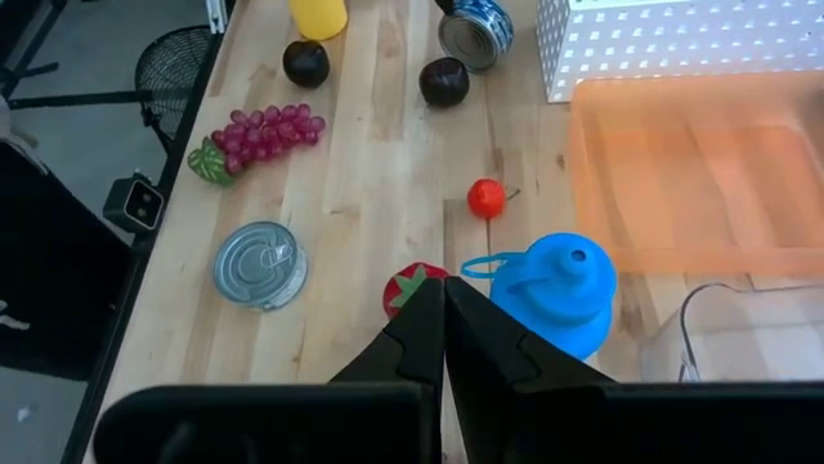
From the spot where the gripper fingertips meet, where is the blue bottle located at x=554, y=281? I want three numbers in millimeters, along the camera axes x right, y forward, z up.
(60, 95, -7)

